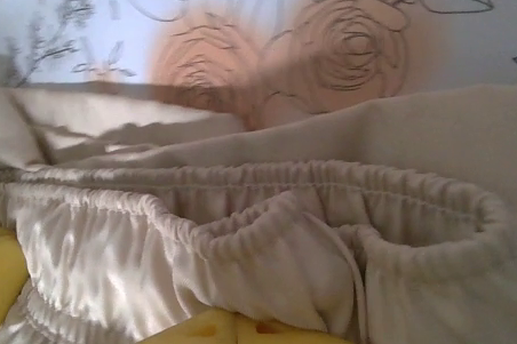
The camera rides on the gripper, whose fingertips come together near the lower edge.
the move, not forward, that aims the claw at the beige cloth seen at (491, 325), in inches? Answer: 1.6 in right, 0.7 in up.
